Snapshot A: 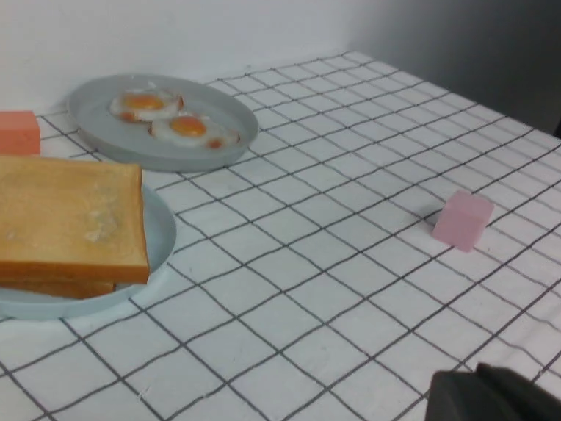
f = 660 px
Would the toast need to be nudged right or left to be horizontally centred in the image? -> Right.
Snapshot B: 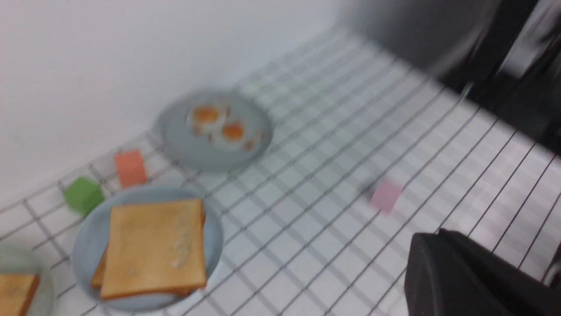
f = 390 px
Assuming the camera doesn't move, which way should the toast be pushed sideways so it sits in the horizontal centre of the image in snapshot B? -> Right.
